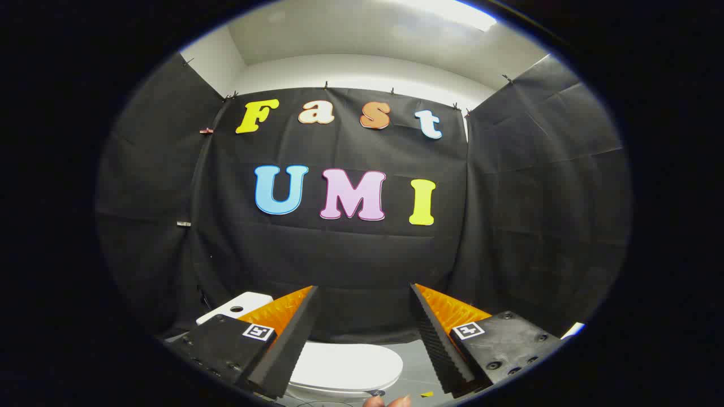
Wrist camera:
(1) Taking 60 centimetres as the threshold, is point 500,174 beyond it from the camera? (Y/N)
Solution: Y
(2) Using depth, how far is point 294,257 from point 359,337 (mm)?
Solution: 797 millimetres
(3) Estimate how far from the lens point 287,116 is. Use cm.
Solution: 102.3 centimetres
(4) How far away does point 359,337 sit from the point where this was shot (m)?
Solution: 1.001 metres
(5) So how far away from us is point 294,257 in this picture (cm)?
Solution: 92.2 centimetres
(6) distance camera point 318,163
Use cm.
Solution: 101.0 centimetres
